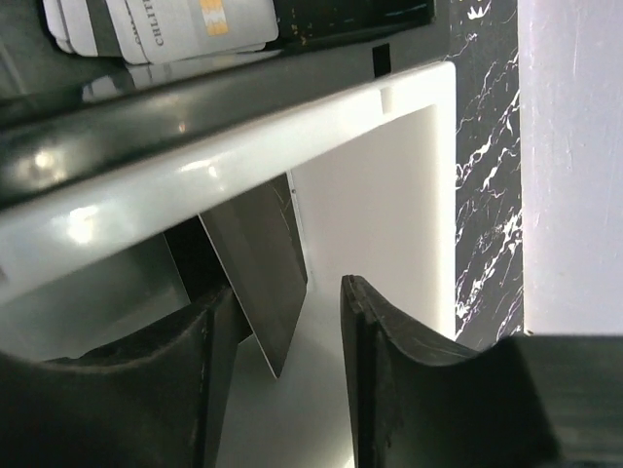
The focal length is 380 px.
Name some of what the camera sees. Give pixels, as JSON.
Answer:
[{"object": "grey credit card", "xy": [263, 283]}]

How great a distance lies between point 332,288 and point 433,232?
7.3 cm

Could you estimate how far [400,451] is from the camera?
2.87 inches

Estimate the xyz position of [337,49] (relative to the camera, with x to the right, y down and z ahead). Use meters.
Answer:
(0.006, -0.042, 0.085)

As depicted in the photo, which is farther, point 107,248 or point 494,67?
point 494,67

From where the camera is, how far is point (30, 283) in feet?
0.175

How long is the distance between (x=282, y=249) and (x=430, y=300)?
67mm

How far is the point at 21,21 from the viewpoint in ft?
0.329

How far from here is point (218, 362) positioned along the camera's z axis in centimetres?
11.0

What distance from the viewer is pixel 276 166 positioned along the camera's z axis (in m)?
0.079

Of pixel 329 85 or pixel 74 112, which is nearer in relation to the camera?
pixel 74 112

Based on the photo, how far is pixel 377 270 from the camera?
0.541ft

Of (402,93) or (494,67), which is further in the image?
(494,67)

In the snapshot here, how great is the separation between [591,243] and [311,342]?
1.350 feet

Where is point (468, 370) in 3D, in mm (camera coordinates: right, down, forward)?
(18, 15, 44)

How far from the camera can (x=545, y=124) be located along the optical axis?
0.384 m

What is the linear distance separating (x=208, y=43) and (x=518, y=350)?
13.2cm

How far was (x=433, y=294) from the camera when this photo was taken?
15.1 centimetres
